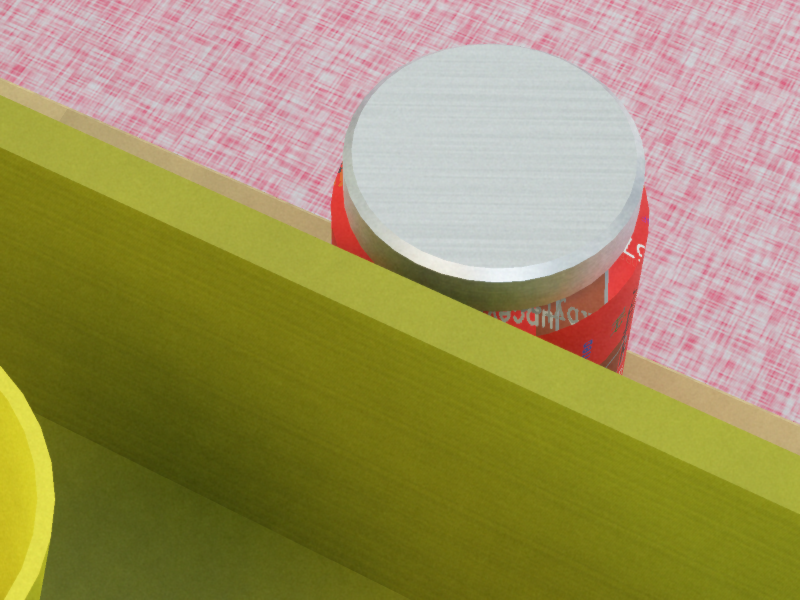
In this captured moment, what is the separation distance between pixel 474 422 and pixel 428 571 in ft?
0.252

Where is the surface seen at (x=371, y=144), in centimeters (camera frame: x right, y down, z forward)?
(-0.6, -3.4, 45.0)

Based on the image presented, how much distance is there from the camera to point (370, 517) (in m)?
0.490

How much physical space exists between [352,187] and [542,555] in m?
0.092

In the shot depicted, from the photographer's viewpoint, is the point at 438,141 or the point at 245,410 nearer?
the point at 438,141

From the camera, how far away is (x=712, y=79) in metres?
1.722

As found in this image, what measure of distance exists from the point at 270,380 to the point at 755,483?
11.7 cm

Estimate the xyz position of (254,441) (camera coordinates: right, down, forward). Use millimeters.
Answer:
(-34, 33, 490)

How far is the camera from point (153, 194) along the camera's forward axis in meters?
0.437

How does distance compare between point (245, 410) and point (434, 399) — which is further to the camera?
point (245, 410)

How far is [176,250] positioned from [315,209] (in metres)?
1.204

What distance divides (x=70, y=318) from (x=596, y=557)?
5.39 inches

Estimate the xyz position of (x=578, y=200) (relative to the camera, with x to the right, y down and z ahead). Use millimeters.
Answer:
(38, -21, 442)

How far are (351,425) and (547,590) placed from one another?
0.060 metres

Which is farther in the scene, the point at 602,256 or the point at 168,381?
the point at 168,381

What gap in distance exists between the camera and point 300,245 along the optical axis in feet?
1.410

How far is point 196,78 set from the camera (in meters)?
1.717

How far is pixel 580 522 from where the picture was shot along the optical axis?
1.445 ft

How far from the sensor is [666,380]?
554 mm

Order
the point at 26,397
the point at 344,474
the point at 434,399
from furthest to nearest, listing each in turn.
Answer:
the point at 26,397, the point at 344,474, the point at 434,399

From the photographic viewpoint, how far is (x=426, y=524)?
18.81 inches

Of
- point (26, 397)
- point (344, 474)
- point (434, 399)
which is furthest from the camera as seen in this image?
point (26, 397)

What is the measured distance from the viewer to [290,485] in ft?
1.635
